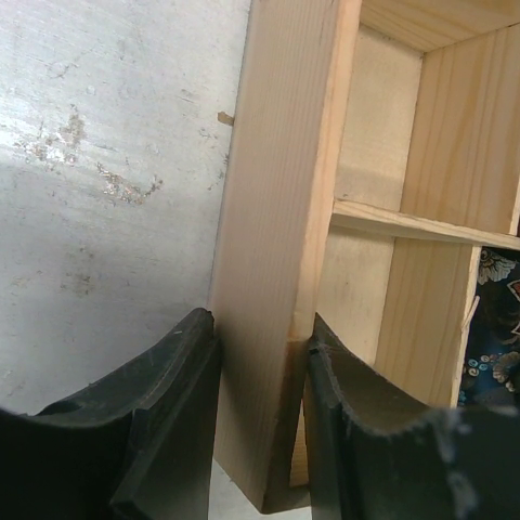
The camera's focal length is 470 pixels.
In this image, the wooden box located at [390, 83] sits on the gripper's right.
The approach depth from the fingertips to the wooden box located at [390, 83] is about 87 mm.
